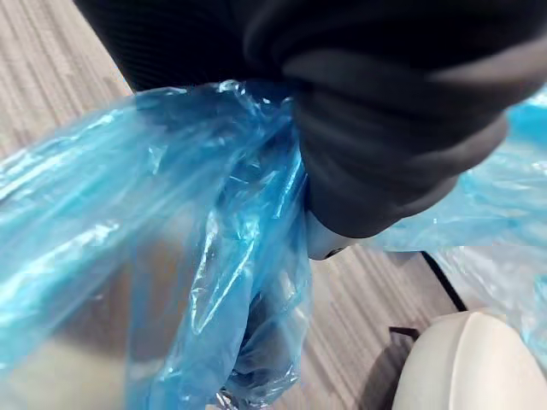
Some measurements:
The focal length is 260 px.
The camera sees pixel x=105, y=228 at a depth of 81 mm.
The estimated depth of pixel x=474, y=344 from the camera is 677 mm.
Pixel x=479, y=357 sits 637 mm from the camera.
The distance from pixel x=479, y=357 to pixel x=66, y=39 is 1377 mm.
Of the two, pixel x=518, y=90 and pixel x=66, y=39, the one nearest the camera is pixel x=518, y=90.
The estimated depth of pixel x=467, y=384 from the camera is 583 mm.
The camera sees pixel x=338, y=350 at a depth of 851 mm.
